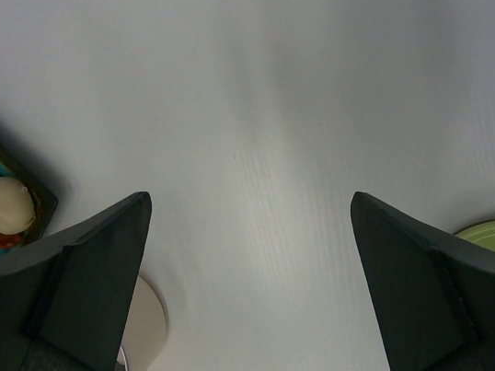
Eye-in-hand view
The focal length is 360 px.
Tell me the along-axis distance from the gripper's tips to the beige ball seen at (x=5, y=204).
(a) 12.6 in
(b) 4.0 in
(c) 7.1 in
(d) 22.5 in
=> (b)
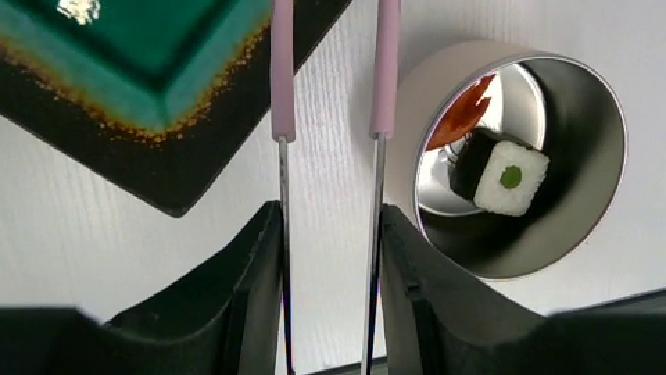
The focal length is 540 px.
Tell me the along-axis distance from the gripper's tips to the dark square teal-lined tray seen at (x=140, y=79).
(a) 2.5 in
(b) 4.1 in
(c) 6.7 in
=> (b)
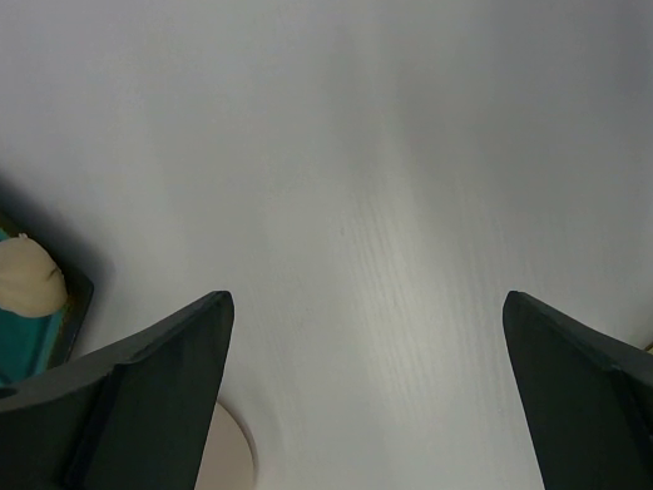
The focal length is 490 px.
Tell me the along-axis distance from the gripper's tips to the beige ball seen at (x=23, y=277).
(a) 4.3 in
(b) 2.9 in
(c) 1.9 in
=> (a)
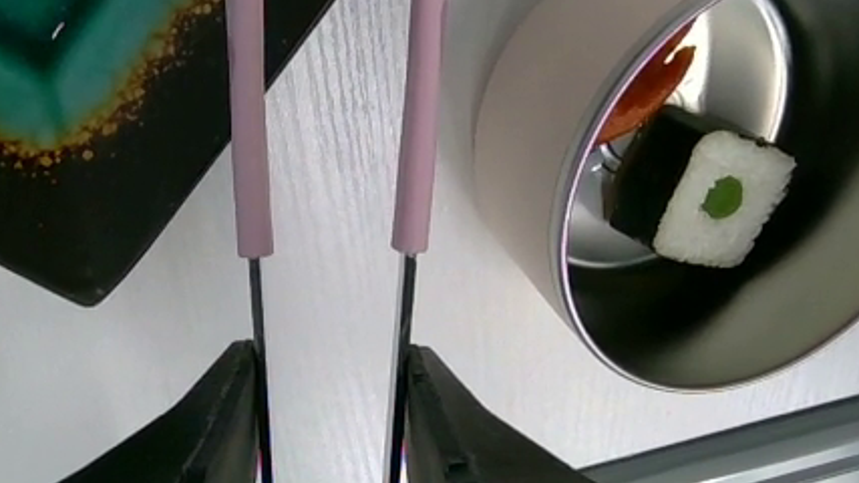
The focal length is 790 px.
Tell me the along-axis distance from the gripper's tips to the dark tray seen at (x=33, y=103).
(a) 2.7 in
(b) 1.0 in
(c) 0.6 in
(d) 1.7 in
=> (a)
